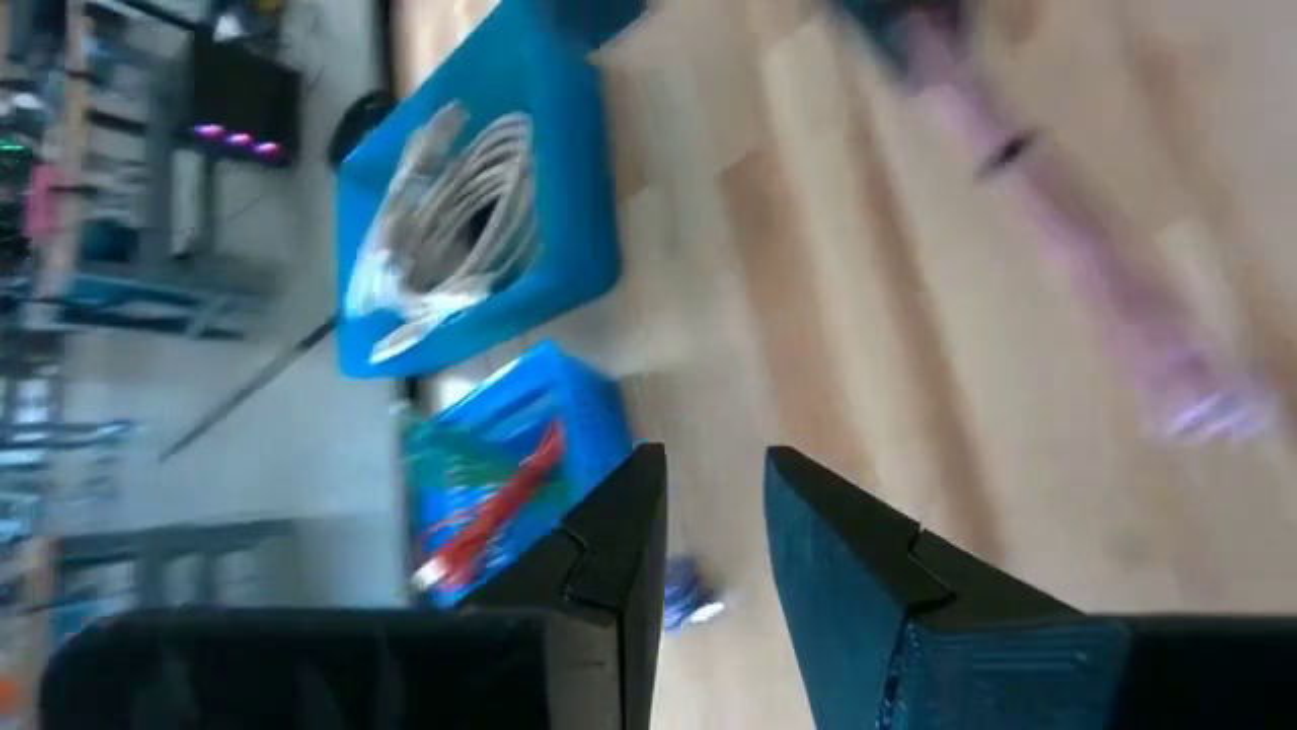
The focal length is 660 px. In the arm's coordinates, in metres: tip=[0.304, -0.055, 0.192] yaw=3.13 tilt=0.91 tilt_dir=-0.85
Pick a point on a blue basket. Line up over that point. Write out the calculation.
Blue basket: at (548, 386)
Where the gripper would land: (1009, 525)
Gap right in the image ~ -0.219 m
Gap up in the image ~ 0.084 m
Image right, in the arm's axes = (cos(yaw), sin(yaw)) = (cos(3.13), sin(3.13)) = (-1.000, 0.012)
Image up, in the arm's axes = (-sin(yaw), cos(yaw)) = (-0.012, -1.000)
Move = gap right * image right + gap up * image up = -0.219 * (-1.000, 0.012) + 0.084 * (-0.012, -1.000) = (0.218, -0.087) m
New position = tip + move = (0.304, -0.055) + (0.218, -0.087) = (0.522, -0.142) m
Distance to move = sqrt(0.218**2 + (-0.087)**2) = 0.235 m
Lined up before the move (within 0.02 m)? 0.235 >= 0.02, so no
